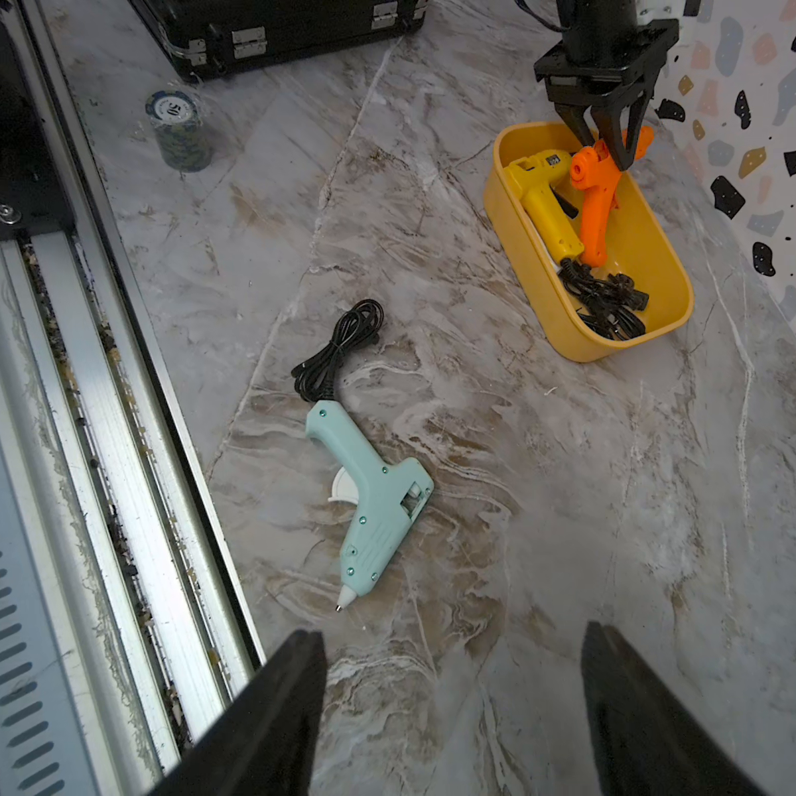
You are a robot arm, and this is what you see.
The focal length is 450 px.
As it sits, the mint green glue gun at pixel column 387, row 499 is 0.029 metres tall.
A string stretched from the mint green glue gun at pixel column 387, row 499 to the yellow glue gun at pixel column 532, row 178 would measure 0.328 metres.
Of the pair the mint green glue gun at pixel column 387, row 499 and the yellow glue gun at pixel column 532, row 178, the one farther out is the yellow glue gun.
